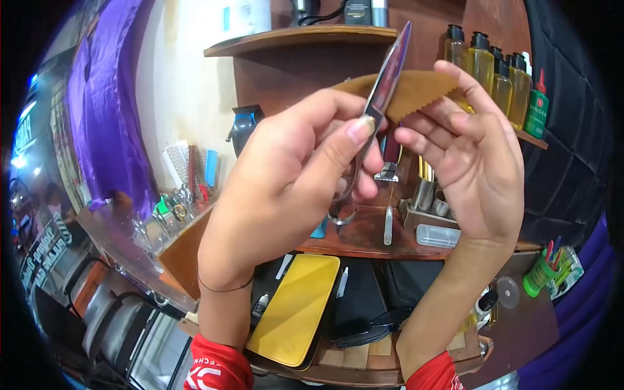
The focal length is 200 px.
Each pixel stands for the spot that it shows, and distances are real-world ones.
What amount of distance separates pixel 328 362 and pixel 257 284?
199 millimetres

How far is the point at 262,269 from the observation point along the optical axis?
1.266 ft

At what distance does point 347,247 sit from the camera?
0.298 m

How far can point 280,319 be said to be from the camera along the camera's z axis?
26.1cm

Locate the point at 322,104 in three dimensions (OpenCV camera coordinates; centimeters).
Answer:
(0.3, -5.1, 9.9)

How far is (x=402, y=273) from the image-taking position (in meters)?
0.324

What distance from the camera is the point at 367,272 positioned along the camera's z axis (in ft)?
1.170

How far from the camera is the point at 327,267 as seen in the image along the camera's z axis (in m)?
0.340

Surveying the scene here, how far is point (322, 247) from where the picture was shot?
303mm

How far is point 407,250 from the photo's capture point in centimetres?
28.1

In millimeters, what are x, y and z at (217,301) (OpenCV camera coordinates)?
(-85, 87, 140)

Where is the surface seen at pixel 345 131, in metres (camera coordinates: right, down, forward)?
(0.016, -0.038, 0.107)

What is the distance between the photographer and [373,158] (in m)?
0.119
